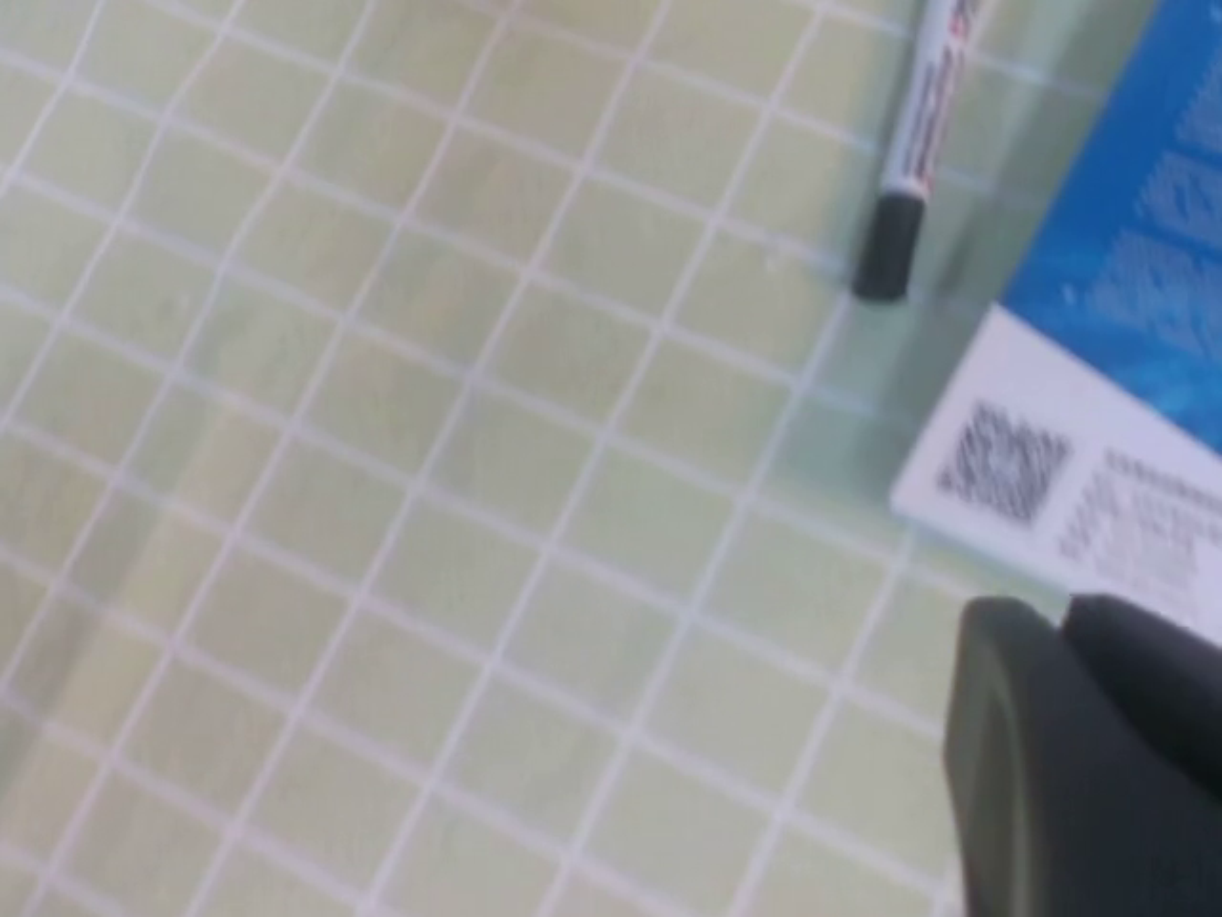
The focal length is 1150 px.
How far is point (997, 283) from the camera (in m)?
0.350
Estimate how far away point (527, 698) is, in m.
0.348
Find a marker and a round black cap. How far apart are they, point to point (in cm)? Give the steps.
Marker: pixel (905, 186), depth ≈ 36.0 cm
Round black cap: pixel (888, 253), depth ≈ 34.8 cm
Gap across the image ≈ 2.5 cm
Depth gap = 36.0 - 34.8 = 1.2 cm
Straight-line distance = √(gap across the image² + depth gap²) = √(2.5² + 1.2²) = 2.8 cm
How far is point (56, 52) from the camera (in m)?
0.428
